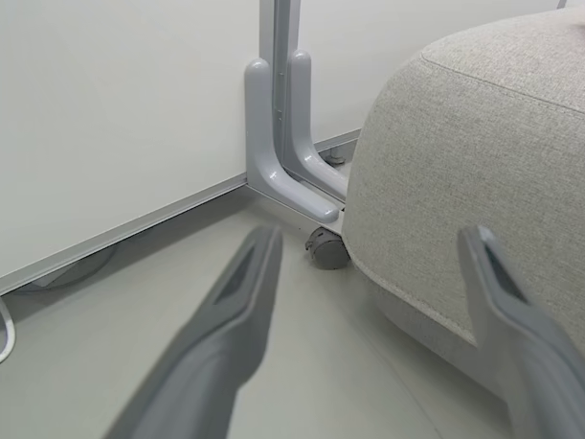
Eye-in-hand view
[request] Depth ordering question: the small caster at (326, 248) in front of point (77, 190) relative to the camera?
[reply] No.
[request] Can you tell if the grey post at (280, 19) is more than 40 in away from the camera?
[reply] No.
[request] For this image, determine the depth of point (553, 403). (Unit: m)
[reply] 0.06 m.
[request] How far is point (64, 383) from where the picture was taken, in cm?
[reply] 52 cm.
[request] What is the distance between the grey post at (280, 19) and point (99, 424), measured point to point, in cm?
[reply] 51 cm.
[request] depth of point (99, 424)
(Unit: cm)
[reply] 48 cm.
